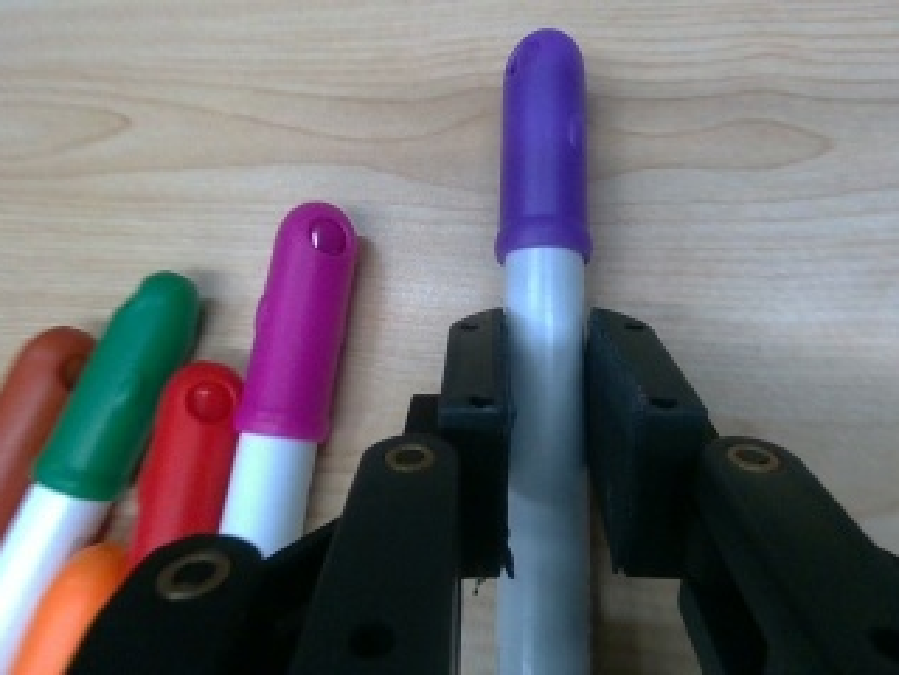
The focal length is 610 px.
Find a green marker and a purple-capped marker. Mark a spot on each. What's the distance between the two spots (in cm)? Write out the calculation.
Green marker: at (85, 462), depth ~ 11.8 cm
Purple-capped marker: at (540, 246), depth ~ 9.3 cm
Offset across the image ~ 9.4 cm
Depth offset = 11.8 - 9.3 = 2.5 cm
Straight-line distance = sqrt(offset across the image**2 + depth offset**2) = sqrt(9.4**2 + 2.5**2) = 9.7 cm
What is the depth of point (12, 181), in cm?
15.9
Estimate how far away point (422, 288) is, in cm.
12.8
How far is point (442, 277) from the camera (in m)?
0.127
